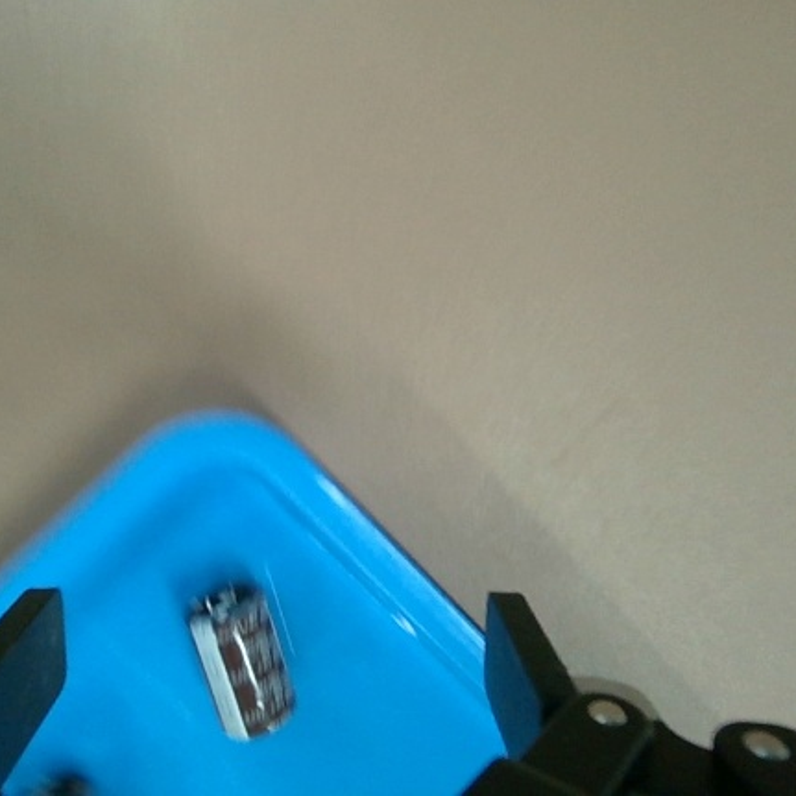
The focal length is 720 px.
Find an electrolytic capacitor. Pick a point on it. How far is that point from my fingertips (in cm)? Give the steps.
Where the fingertips would meet: pixel (275, 631), depth ≈ 16.4 cm
Electrolytic capacitor: pixel (241, 660), depth ≈ 25.8 cm
Forward = object depth - fingertip depth = 25.8 - 16.4 = 9.4 cm
Right of the fingertips ≈ -1.8 cm
Down from the fingertips ≈ 4.6 cm
Distance = √(forward² + right² + down²) = √(9.4² + (-1.8)² + 4.6²) = 10.6 cm
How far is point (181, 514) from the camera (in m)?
0.26
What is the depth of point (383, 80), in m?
0.25
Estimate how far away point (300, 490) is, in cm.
23.1
